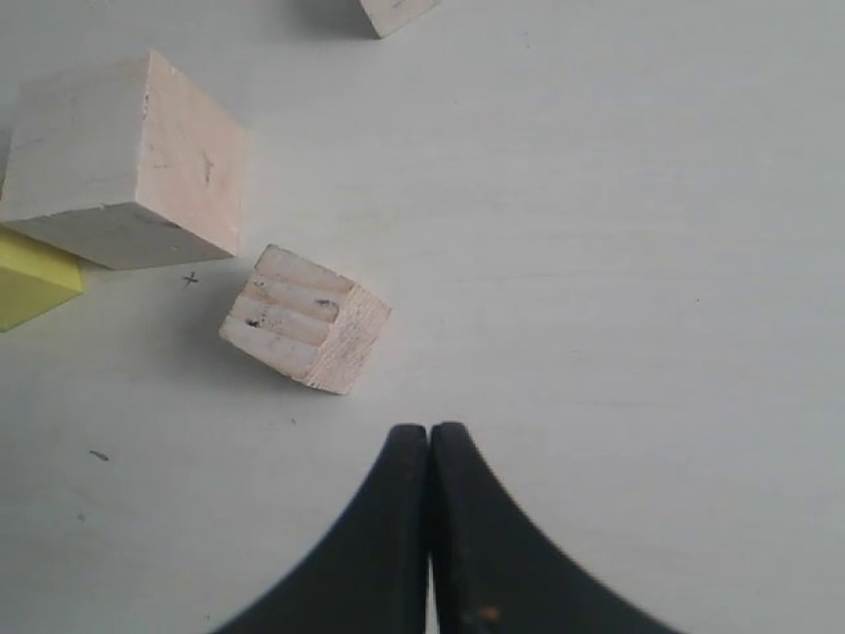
Q: Which of these two is further from the camera: the yellow cube located at (40, 276), the smallest pale cube located at (300, 317)?
A: The yellow cube
Q: Looking at the smallest pale cube located at (300, 317), how wide is it? No need to be exact.
A: ~7 cm
Q: What is the depth value of the largest pale wood cube located at (124, 177)? No need to be exact.
A: ~29 cm
